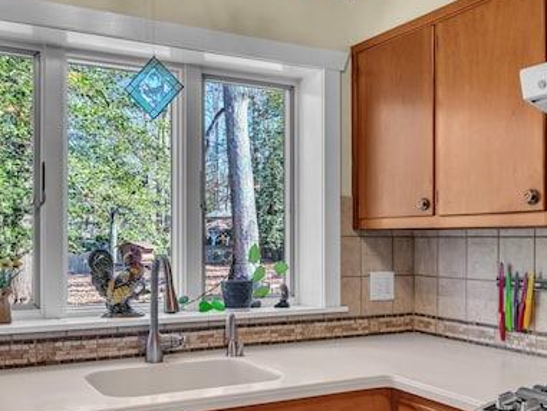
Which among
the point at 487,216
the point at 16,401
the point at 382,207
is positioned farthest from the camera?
the point at 382,207

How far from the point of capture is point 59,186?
2.34 meters

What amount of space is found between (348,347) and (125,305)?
0.84 meters

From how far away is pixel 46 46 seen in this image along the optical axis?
2353 millimetres

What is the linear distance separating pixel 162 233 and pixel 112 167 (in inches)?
12.4

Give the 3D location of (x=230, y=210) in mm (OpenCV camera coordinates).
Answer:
(-176, 22, 2690)

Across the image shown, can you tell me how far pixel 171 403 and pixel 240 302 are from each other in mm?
922

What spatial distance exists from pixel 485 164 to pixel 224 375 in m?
1.13

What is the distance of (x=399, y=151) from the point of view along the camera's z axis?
2458mm

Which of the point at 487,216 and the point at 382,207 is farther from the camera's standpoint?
the point at 382,207

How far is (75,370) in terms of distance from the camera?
2068mm

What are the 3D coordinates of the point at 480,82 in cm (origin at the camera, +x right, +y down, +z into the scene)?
(67, -39, 210)

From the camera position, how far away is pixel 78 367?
2.11 meters

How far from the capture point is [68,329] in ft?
7.09

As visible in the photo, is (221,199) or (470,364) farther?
(221,199)

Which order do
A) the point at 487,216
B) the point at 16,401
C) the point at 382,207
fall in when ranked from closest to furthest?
the point at 16,401 → the point at 487,216 → the point at 382,207

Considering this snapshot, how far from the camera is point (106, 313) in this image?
7.65ft

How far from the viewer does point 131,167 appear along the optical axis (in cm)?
252

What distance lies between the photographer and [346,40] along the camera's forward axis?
2.76 m

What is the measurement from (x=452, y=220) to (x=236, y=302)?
35.5 inches

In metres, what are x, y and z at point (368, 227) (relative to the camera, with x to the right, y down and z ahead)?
(0.39, 0.09, 2.65)

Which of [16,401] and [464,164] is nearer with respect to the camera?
[16,401]

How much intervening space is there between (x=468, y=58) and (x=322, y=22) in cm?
76
